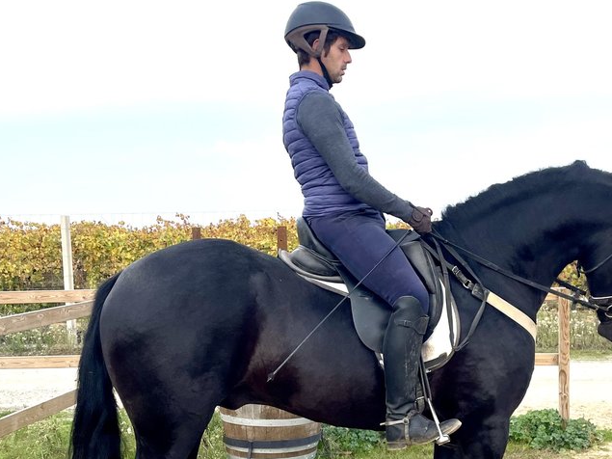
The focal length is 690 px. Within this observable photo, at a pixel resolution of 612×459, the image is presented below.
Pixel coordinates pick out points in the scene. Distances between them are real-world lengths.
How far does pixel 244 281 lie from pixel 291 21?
1.42m

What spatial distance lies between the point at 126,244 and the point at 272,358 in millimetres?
12974

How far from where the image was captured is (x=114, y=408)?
3768 millimetres

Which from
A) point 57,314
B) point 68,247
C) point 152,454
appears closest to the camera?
point 152,454

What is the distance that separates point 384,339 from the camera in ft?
11.5

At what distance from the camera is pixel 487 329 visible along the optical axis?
370 centimetres

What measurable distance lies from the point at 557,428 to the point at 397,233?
4445 millimetres

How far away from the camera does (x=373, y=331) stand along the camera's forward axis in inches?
139

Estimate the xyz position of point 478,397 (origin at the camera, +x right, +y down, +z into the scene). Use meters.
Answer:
(0.94, 0.92, 3.62)

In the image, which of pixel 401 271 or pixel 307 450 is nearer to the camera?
pixel 401 271

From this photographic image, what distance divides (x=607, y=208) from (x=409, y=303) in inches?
53.6

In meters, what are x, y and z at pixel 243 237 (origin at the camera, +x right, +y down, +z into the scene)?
(-1.33, 0.21, 15.42)

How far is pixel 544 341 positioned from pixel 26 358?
844 cm

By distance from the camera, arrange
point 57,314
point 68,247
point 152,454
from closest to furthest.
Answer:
point 152,454 → point 57,314 → point 68,247

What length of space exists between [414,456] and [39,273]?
11692 millimetres

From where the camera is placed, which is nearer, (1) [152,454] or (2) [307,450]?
(1) [152,454]

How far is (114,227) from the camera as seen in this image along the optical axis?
53.5 ft

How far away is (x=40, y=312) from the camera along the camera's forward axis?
230 inches

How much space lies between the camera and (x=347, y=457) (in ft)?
21.8

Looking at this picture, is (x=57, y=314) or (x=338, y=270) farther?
(x=57, y=314)

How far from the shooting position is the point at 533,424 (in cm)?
726

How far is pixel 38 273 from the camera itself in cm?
1606

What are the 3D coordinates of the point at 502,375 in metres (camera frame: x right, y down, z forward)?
(1.08, 0.80, 3.63)
